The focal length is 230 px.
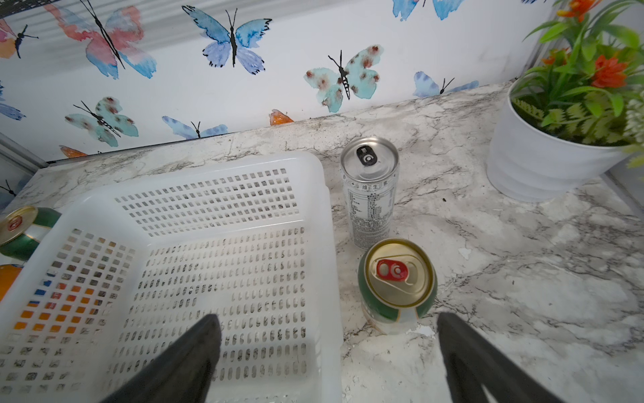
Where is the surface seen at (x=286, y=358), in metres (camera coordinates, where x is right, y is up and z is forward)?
(-0.042, -0.167, 0.256)

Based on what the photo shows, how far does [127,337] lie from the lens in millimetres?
299

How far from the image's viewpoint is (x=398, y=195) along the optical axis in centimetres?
35.3

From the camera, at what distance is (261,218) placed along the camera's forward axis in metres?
0.346

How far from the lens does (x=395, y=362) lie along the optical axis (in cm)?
24.1

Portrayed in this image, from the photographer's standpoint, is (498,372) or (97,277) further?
(97,277)

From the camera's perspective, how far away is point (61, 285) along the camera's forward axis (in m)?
0.254

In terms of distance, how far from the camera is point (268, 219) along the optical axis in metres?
0.346

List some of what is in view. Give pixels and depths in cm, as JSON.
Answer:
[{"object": "slim silver can", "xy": [369, 195], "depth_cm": 20.7}, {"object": "gold-topped green can", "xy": [396, 279], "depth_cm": 17.8}]

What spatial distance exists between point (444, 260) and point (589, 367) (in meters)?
0.147

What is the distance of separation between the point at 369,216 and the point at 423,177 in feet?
0.587

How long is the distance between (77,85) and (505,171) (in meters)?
0.765

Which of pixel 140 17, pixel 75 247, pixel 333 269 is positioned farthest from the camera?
pixel 140 17

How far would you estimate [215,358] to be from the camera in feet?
0.316

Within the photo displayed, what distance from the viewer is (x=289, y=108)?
48.9 centimetres

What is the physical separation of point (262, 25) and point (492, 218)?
457 mm

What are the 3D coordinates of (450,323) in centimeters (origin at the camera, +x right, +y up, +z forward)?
(5.1, -4.6, 9.0)

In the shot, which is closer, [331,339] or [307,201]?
[331,339]
